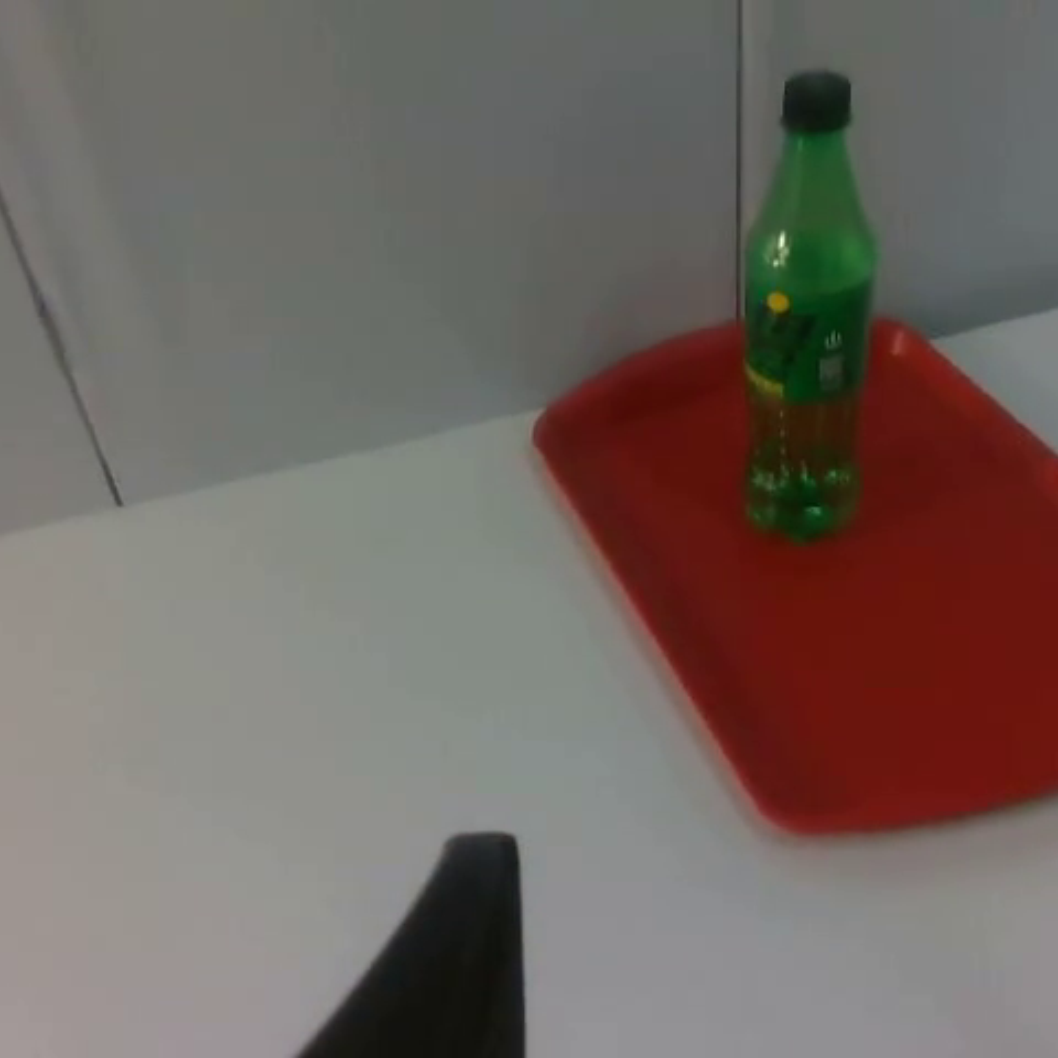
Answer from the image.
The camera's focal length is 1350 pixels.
**Question:** Determine the length of the upright bottle at pixel (810, 309). Give it in cm.
**Answer:** 23.9 cm

**Question:** the upright bottle at pixel (810, 309) how wide
Give it in cm.
**Answer:** 5.9 cm

**Question:** How far into the scene is the upright bottle at pixel (810, 309), counting from the camera? Give it in cm.
**Answer:** 63.1 cm

**Question:** Could you work out the distance between the tray at pixel (944, 640) and the upright bottle at pixel (810, 309)? Give it in cm.
**Answer:** 17.6 cm

